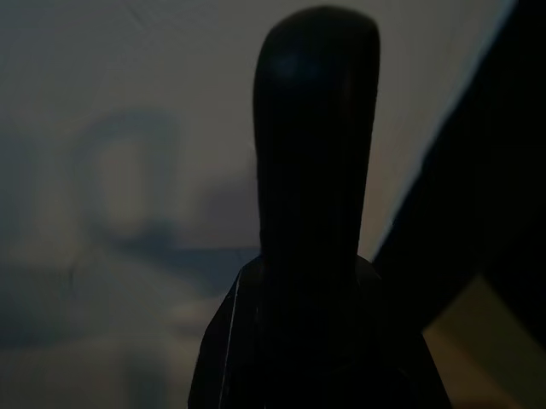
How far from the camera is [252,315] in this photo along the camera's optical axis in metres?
0.070

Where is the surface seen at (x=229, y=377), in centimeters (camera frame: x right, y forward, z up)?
(-0.8, 6.0, -3.1)

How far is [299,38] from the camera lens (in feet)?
0.247

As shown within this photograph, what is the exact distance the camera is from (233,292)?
7.6cm

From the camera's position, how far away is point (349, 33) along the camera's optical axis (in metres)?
0.083

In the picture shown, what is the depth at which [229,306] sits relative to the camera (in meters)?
0.073

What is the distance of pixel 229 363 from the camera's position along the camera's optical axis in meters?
0.062

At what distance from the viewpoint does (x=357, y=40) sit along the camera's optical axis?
0.084 meters

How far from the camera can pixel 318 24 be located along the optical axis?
8.1cm

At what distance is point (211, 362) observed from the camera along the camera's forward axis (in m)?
0.063
